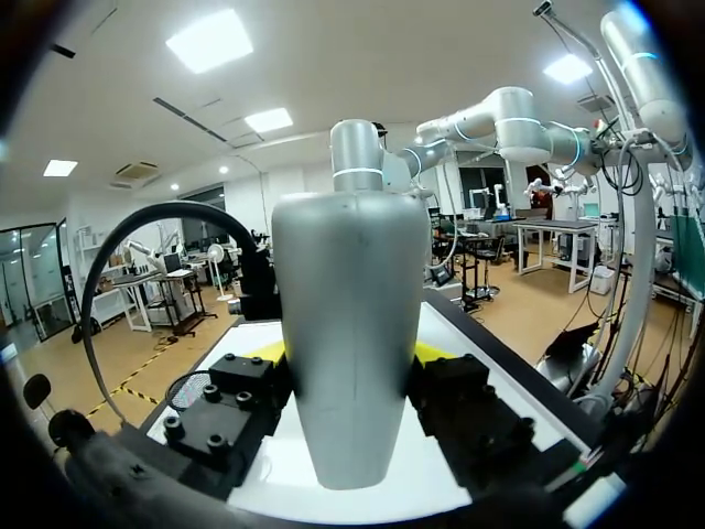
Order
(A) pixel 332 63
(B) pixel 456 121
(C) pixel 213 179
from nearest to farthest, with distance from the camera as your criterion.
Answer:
(B) pixel 456 121 → (A) pixel 332 63 → (C) pixel 213 179

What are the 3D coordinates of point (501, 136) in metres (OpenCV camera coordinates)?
(0.346, -0.281, 0.401)

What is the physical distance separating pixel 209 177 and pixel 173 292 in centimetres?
328.2

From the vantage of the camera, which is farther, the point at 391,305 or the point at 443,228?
the point at 443,228

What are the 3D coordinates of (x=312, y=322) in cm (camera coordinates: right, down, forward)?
(-1.3, 2.1, 7.4)

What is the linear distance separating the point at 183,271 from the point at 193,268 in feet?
0.558

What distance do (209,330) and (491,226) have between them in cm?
482.4

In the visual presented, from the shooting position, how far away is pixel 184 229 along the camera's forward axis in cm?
503.6

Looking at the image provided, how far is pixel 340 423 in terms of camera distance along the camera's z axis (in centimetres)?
7.9

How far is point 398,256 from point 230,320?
10.274 feet

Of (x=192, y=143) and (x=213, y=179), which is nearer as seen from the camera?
(x=192, y=143)

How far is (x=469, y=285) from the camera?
8.349 ft

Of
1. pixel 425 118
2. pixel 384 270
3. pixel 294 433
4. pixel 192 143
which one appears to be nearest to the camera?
pixel 384 270

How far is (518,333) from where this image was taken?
1.488 meters

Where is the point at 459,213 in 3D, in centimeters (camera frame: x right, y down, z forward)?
(253.4, -104.5, 499.5)

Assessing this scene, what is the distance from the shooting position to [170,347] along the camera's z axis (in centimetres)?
185.6

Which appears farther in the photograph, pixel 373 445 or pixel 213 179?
pixel 213 179

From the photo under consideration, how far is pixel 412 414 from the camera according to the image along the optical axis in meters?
0.257

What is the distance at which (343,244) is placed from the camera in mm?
66

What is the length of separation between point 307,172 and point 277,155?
99.8 centimetres

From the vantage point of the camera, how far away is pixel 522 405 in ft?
0.674

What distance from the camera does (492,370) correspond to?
301 mm

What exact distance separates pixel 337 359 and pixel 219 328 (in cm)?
290.2
